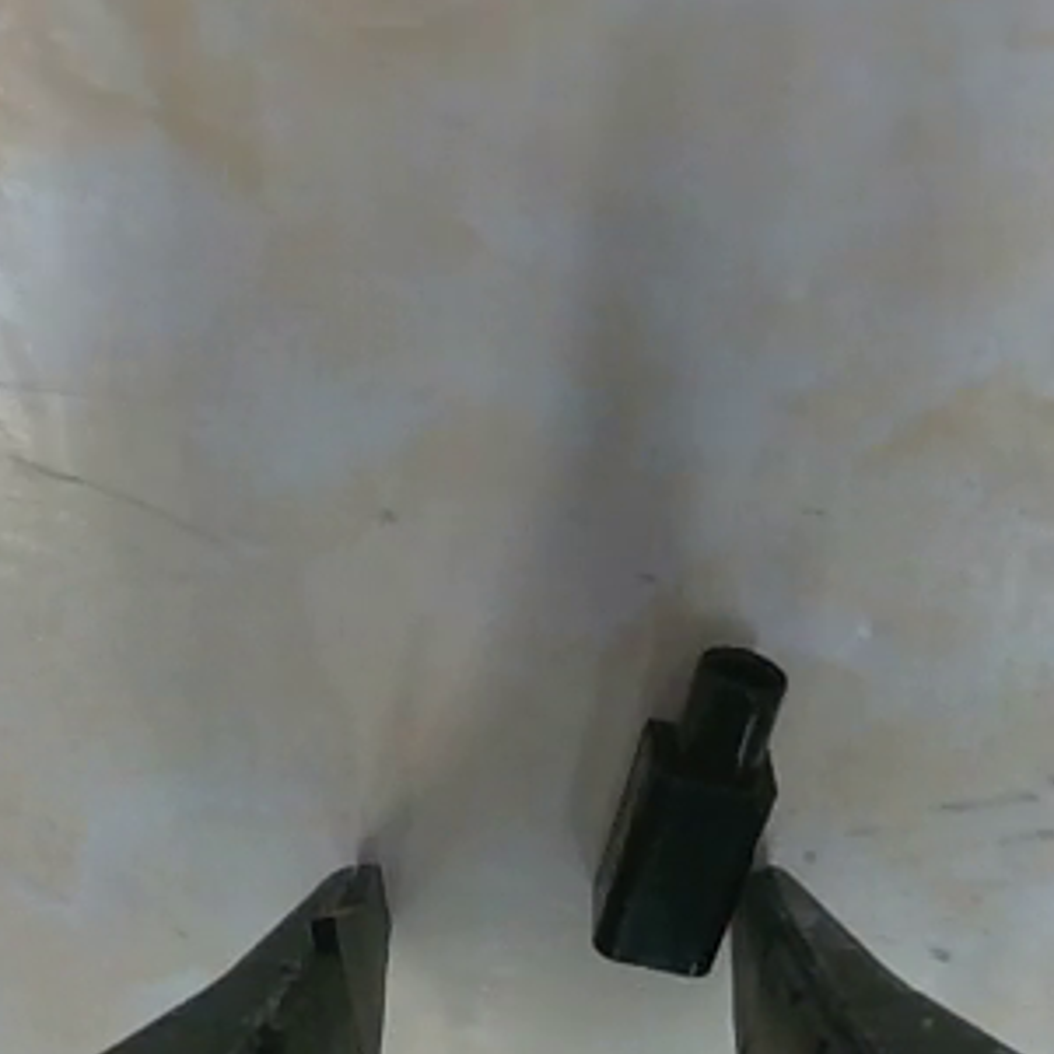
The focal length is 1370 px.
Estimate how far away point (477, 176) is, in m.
0.12
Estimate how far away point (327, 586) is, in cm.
13.4
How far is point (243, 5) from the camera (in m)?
0.11
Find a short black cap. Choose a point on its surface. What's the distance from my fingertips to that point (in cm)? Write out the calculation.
Where the fingertips would meet: at (562, 903), depth ≈ 14.9 cm
Short black cap: at (684, 810), depth ≈ 13.8 cm
Forward = object depth - fingertip depth = 13.8 - 14.9 = -1.1 cm
Right of the fingertips ≈ 1.2 cm
Down from the fingertips ≈ -1.1 cm
Total distance = sqrt(forward^2 + right^2 + down^2) = sqrt((-1.1)^2 + 1.2^2 + (-1.1)^2) = 2.0 cm
